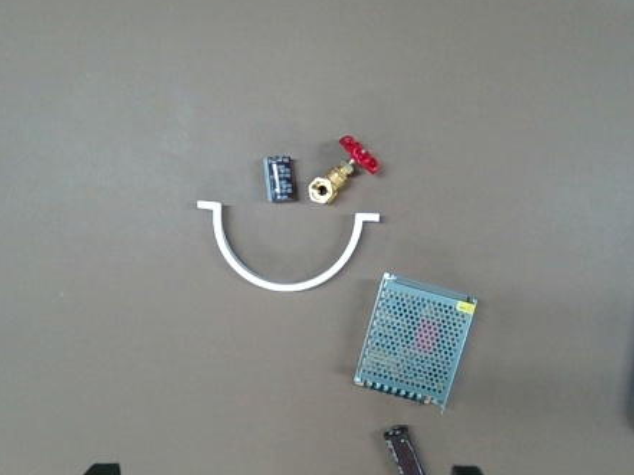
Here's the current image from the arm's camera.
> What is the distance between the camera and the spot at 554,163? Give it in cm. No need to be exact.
Approximately 61 cm.
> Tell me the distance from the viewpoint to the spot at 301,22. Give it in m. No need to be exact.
0.62 m.
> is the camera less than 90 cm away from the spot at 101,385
Yep.
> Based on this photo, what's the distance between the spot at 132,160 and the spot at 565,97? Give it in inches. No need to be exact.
About 19 in apart.
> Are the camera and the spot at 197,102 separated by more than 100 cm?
Nope.
